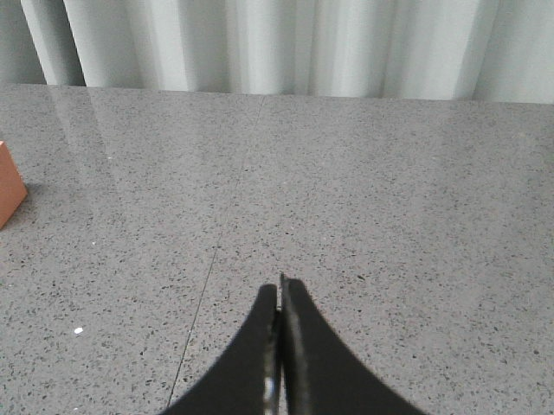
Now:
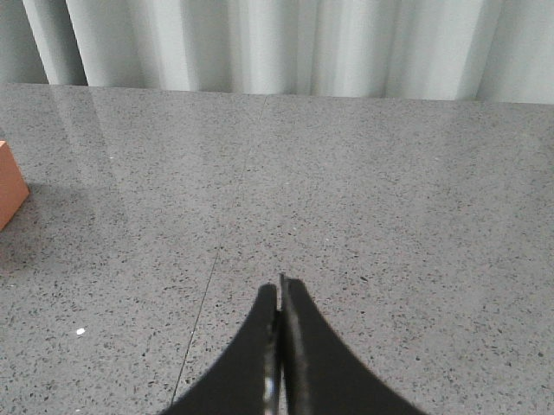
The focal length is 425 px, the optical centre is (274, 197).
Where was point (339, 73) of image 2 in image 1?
[337, 73]
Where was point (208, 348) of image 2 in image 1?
[205, 347]
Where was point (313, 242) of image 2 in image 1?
[311, 241]
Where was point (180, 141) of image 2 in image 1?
[178, 141]
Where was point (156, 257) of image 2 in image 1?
[154, 256]
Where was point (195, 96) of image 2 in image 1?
[193, 96]
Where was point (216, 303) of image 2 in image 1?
[214, 302]
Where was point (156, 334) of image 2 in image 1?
[153, 333]
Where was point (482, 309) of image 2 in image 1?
[478, 307]
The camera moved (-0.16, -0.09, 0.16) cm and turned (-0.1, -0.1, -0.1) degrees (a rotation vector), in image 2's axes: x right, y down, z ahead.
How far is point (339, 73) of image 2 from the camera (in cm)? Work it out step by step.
Match in image 1: (337, 73)
Lens distortion: small
Corrected for the turn = (337, 73) rotated by (0.1, 0.1, 0.1) degrees = (338, 72)
Parallax in x = 338 - 339 = -1 px, too small to triangulate
Depth by eye ≈ 62.8 cm
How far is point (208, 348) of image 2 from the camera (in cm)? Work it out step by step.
Match in image 1: (205, 347)
Lens distortion: small
Corrected for the turn = (205, 347) rotated by (0.1, 0.1, 0.1) degrees = (206, 346)
Parallax in x = 206 - 208 = -2 px, too small to triangulate
Depth by eye ≈ 29.3 cm
